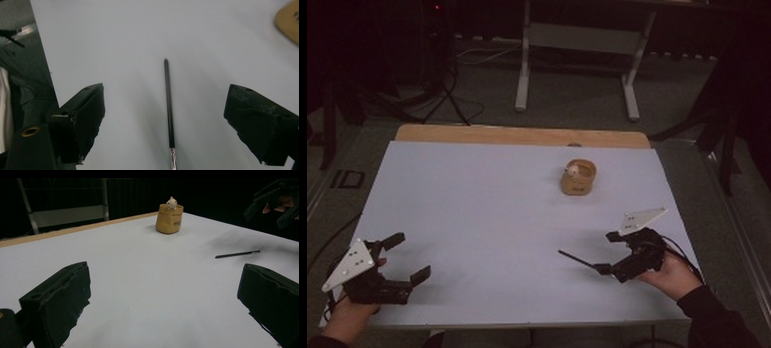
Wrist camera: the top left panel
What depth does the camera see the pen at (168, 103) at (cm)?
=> The pen at (168, 103) sits about 19 cm away.
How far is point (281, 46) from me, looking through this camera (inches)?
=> About 8 in from the camera.
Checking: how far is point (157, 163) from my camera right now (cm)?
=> Close to 16 cm.
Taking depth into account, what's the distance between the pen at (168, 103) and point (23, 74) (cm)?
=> roughly 28 cm
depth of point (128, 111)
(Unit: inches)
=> Looks like 8 in.
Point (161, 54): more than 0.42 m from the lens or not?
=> Nope.
